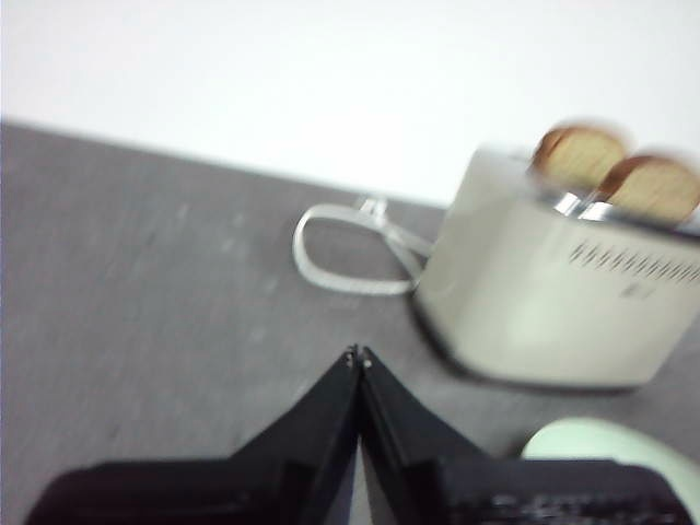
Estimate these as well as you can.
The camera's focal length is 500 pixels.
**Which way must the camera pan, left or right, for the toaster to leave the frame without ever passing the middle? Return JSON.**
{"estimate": "left"}

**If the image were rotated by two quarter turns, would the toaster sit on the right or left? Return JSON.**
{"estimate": "left"}

